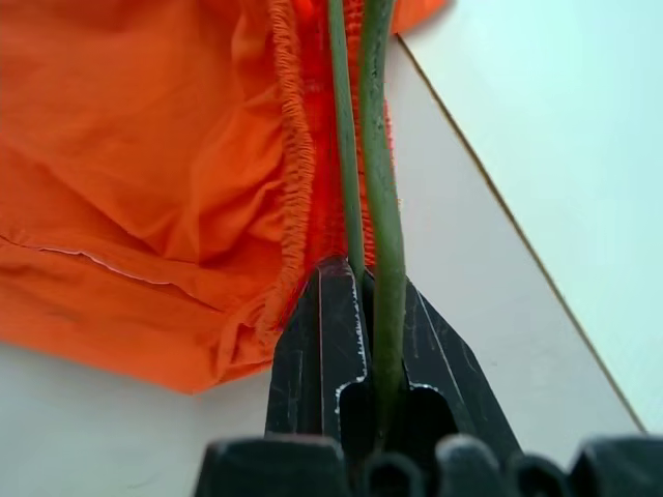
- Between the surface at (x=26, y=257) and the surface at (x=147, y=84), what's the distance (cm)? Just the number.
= 9.2
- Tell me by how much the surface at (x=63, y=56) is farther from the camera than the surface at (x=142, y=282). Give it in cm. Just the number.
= 3.1
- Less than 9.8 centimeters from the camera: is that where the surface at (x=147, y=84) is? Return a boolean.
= False
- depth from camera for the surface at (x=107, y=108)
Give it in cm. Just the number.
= 18.5
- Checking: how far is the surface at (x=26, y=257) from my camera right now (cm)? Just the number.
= 15.8
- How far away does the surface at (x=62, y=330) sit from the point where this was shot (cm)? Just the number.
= 14.9
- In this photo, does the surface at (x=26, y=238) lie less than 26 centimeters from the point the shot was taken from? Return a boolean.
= True
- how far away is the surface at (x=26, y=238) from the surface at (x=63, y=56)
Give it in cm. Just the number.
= 9.1
